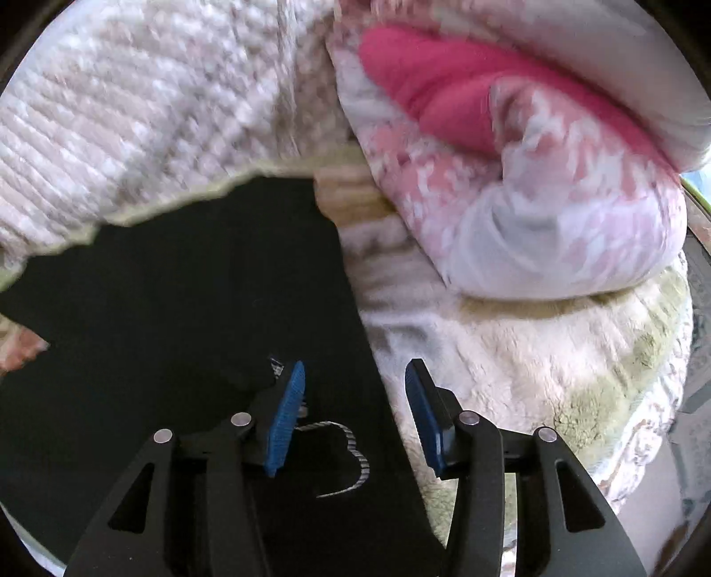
the pants at (200, 288) camera depth (inches) = 7.5
the striped drawstring at (351, 448) camera depth (inches) = 4.7
point (513, 388) camera depth (inches) = 5.5
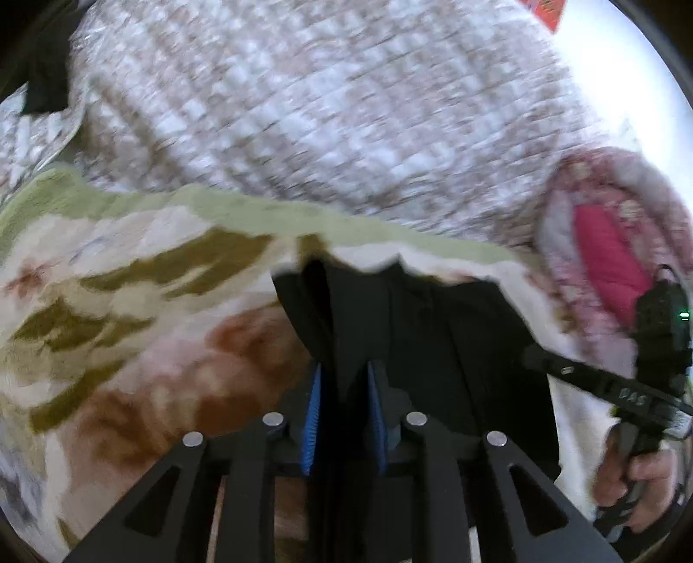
point (474, 182) camera depth (inches) = 14.5
the quilted cover at (325, 108) camera depth (inches) = 10.6
the floral blanket at (130, 312) camera depth (inches) = 5.9
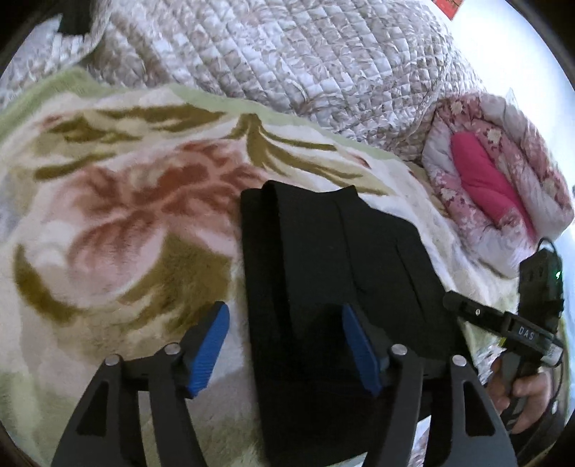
the bed at (118, 223) camera depth (inches) = 5.2
point (390, 156) camera depth (inches) = 17.0
point (233, 404) camera depth (inches) = 3.5
